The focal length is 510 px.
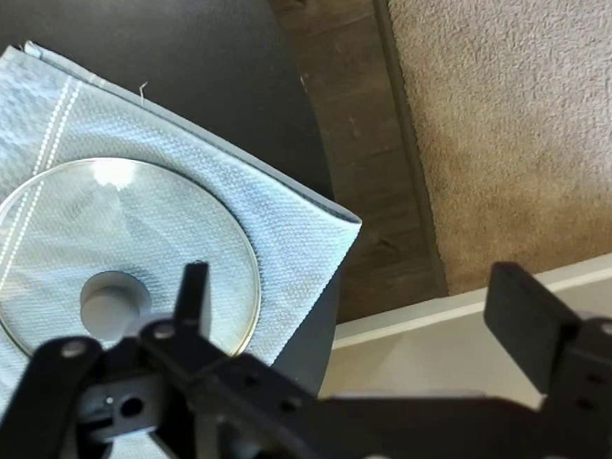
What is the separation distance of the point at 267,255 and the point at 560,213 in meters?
1.182

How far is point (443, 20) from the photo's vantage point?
118.8 centimetres

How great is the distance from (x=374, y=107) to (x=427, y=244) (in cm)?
42.0

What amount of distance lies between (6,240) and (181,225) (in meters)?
0.172

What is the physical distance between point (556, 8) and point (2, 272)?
1231 mm

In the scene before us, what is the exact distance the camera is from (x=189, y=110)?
442 millimetres

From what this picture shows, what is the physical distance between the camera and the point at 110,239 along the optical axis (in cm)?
47.4

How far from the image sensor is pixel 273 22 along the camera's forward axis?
16.42 inches

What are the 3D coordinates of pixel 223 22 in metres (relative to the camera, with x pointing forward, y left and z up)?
(0.415, 0.067, 0.169)

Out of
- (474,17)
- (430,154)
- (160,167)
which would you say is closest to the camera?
(160,167)

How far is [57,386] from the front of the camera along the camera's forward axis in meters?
0.091

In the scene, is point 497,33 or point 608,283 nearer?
point 497,33

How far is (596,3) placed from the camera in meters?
1.200

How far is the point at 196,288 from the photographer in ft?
0.445

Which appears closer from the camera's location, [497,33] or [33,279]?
[33,279]

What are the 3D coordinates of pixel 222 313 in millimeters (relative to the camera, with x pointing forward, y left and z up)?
(506, 84, -84)

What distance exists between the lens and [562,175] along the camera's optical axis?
138.3cm
